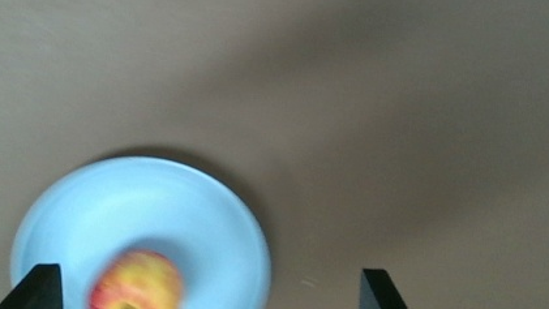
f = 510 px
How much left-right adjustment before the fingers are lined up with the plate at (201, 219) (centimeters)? 2.5 left
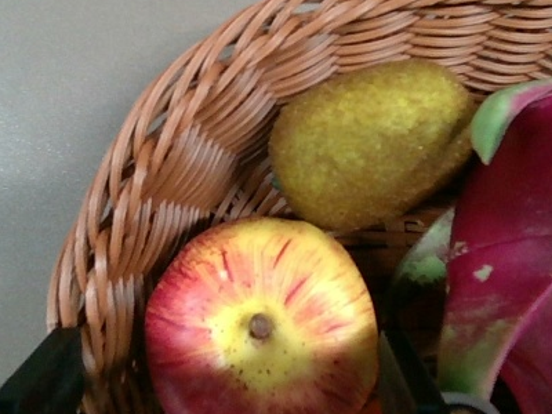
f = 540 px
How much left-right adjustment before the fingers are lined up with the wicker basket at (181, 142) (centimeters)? 1.4 left
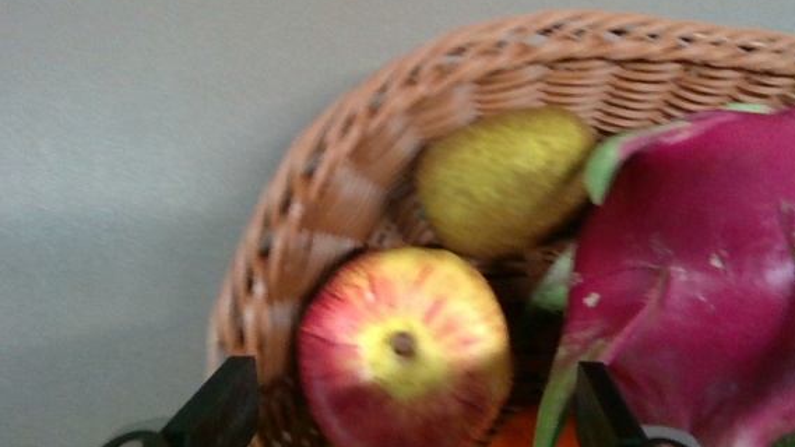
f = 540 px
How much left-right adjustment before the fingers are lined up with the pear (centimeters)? 2.7 right
